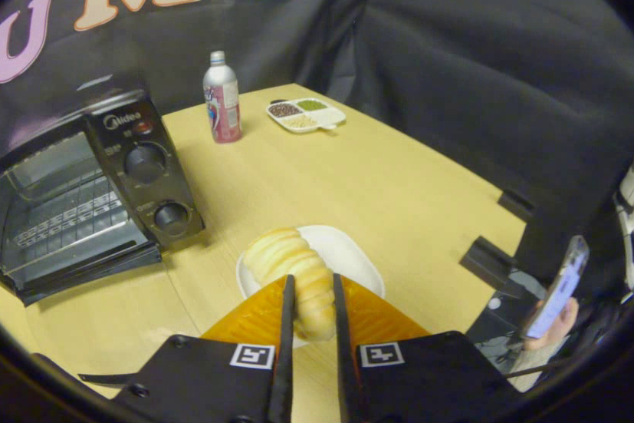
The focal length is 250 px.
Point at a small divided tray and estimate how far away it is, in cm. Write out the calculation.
Location: (306, 114)
Edge pixels: (271, 118), (342, 112)
Size in pixels = √((342 − 271)² + (118 − 112)²) = 71 px
True size ≈ 16.2 cm
Distance from the camera = focal length × true size / size in pixels = 250 × 16.2 / 71 = 57.0 cm
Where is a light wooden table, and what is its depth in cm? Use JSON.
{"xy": [356, 177], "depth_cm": 39.3}
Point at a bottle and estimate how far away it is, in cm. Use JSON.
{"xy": [221, 97], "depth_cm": 40.3}
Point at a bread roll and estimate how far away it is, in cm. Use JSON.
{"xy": [296, 273], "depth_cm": 14.4}
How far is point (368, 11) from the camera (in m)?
0.662
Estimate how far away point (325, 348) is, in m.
0.185
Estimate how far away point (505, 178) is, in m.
0.626
